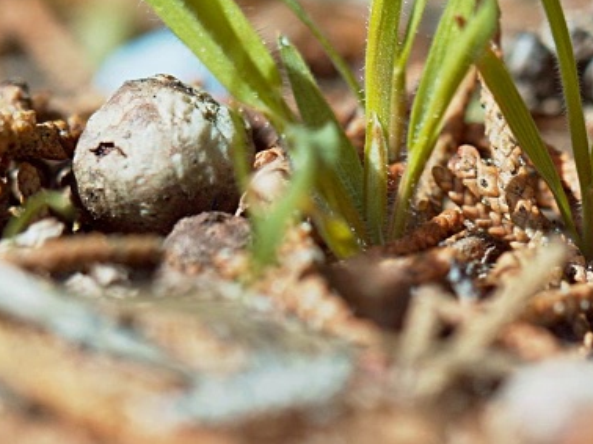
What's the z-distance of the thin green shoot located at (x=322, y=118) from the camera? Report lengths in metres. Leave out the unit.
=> 0.096
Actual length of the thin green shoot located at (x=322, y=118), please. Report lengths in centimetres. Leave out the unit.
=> 1.3
